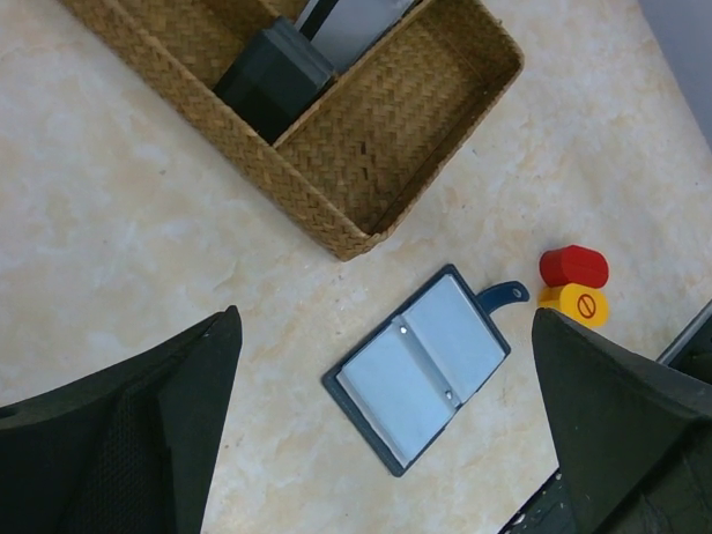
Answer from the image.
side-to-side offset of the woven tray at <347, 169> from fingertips 3.3 centimetres left
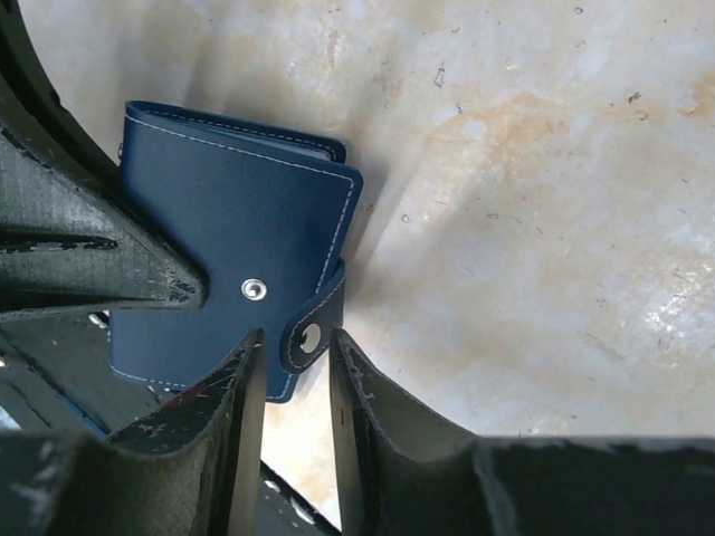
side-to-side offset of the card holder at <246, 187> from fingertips 1.6 centimetres left
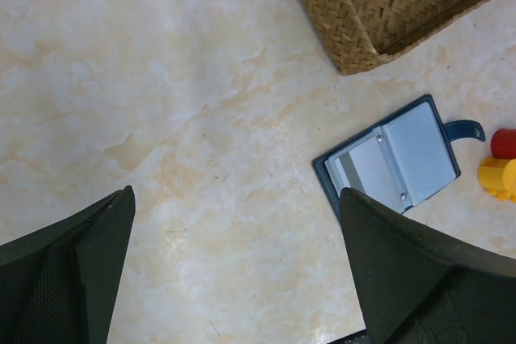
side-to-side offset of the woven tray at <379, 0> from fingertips 15.0 centimetres right
